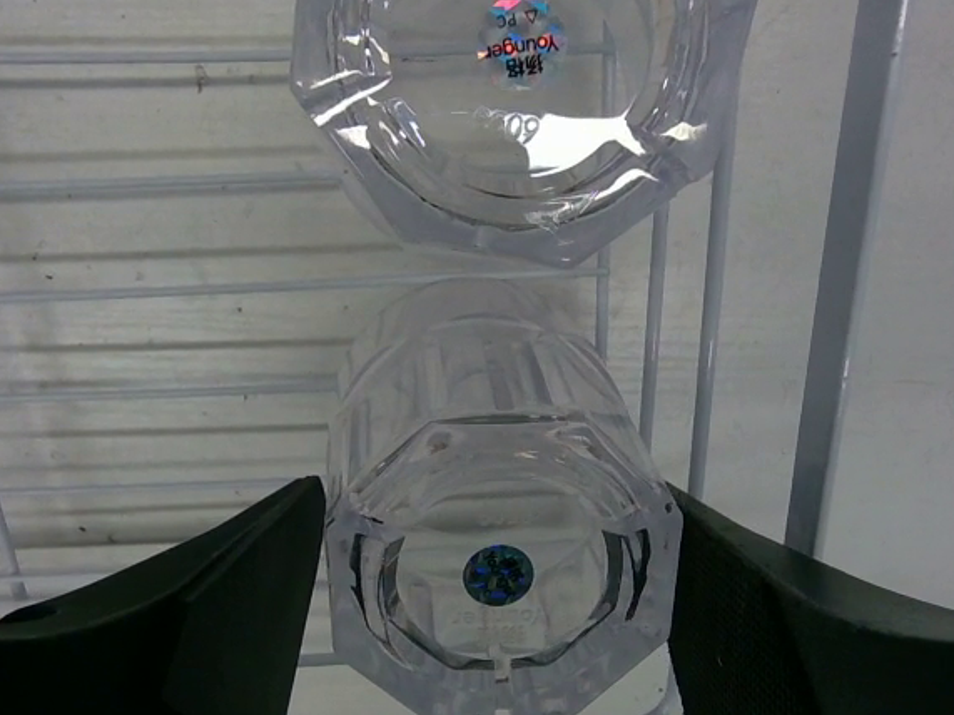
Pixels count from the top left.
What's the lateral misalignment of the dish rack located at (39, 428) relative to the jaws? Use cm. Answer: 14.9 cm left
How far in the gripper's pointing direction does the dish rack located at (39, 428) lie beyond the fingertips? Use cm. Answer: 5.0 cm
